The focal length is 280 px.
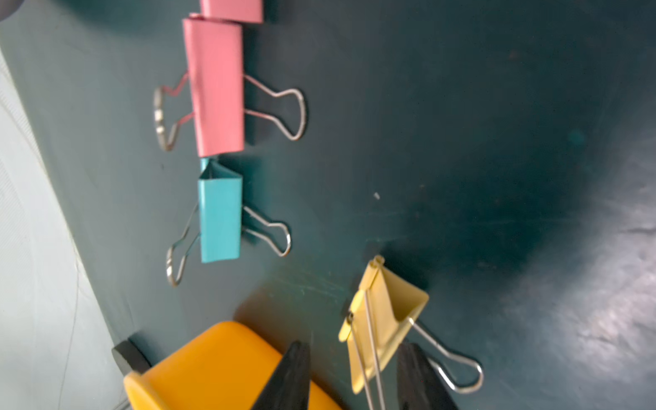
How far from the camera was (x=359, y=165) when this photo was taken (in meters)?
0.11

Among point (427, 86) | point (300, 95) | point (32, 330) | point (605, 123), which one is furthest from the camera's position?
point (32, 330)

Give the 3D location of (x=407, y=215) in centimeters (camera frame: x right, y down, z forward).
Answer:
(3.1, 0.4, 10.5)

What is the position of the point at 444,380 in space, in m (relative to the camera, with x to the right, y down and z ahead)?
(0.052, 0.072, 0.123)

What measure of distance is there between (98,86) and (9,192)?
31.3cm

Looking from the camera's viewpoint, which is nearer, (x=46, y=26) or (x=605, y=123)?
(x=605, y=123)

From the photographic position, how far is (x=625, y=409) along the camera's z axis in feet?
0.28

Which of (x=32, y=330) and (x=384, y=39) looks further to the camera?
(x=32, y=330)

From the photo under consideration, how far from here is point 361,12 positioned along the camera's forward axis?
0.09m

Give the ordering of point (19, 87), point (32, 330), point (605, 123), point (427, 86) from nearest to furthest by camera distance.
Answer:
point (605, 123), point (427, 86), point (19, 87), point (32, 330)

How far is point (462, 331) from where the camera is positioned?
0.357 feet

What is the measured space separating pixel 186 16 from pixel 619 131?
16.9cm

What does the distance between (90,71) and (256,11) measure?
0.618 ft

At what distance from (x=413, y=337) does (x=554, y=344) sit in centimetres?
5.2

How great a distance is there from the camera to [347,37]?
9.5cm

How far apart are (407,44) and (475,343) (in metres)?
0.10

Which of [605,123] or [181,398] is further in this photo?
[181,398]

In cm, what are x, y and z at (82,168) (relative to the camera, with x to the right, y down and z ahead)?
(-25.4, -3.6, 30.8)

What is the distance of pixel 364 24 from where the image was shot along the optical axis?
90 mm

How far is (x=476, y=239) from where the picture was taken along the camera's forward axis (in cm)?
9.3

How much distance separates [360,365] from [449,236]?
0.06m

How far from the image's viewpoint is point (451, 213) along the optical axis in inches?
3.73

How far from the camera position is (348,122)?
0.11 metres
